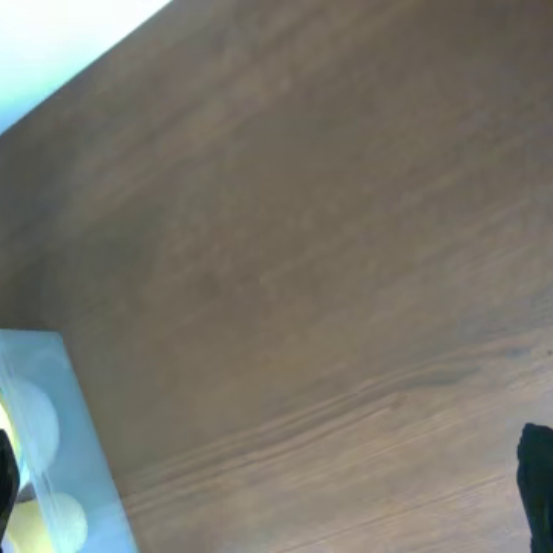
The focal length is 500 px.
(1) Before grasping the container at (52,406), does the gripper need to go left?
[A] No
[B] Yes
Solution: B
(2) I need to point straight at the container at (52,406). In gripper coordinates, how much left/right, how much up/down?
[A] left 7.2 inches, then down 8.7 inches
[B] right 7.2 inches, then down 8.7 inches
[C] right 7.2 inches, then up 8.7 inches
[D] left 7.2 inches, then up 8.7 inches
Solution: A
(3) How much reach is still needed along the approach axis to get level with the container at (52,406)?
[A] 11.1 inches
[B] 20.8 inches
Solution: A
